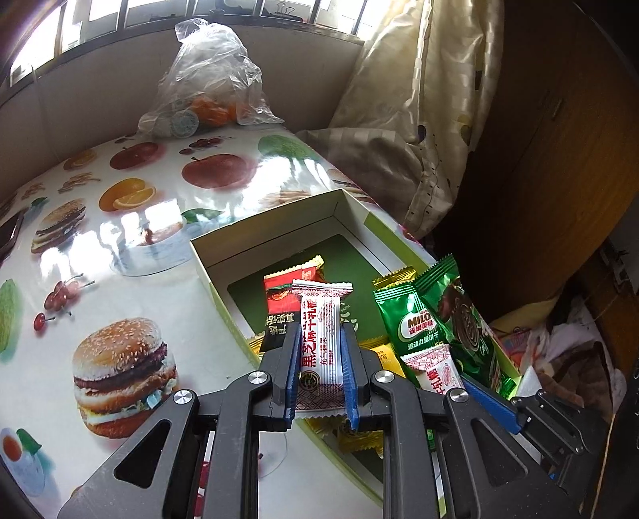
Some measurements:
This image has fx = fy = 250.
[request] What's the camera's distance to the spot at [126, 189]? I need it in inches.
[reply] Approximately 8.4 inches.
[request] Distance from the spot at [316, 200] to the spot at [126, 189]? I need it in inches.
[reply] Around 9.0 inches, point to point.
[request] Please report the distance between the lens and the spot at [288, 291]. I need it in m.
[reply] I'd say 0.144 metres.
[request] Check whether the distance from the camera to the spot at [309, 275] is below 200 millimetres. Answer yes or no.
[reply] yes
